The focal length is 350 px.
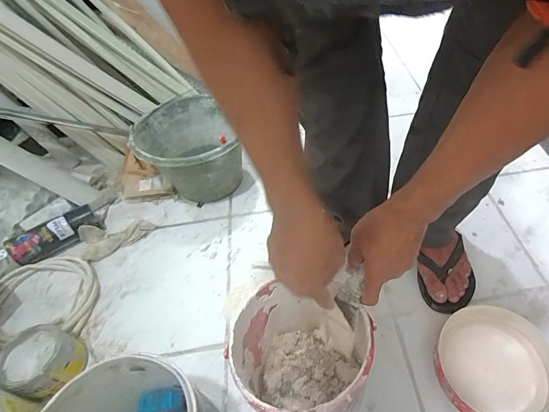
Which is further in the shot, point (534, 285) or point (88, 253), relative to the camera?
point (88, 253)

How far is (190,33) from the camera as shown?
270 mm

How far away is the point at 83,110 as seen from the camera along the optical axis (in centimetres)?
92.8

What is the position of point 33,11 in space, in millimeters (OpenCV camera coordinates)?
(-514, -423, 866)

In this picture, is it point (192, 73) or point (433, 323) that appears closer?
point (433, 323)

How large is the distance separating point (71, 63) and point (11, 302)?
0.545 meters

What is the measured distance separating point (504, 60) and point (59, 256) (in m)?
0.876

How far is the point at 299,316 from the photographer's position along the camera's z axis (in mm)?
573

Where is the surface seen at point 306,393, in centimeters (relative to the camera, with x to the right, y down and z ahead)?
(5.3, 29.3, 53.4)

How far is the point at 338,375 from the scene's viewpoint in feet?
1.751

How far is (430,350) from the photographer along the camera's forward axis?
54.7 cm

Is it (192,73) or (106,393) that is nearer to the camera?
(106,393)

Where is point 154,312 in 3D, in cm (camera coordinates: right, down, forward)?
(-22.1, 20.5, 70.1)

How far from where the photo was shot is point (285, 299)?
52.1cm

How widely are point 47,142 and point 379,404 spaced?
1002 millimetres

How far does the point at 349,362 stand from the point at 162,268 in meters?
0.433

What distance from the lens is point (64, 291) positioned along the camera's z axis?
76.1cm

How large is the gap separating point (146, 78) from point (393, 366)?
89.6 centimetres

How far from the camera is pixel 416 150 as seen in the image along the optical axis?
541 millimetres

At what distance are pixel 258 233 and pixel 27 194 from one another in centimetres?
53.1

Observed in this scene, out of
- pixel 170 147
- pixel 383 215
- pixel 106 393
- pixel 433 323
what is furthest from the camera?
pixel 170 147

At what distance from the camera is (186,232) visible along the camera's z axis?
2.665 feet

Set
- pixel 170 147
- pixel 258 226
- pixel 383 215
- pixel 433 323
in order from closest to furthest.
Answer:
pixel 383 215, pixel 433 323, pixel 258 226, pixel 170 147
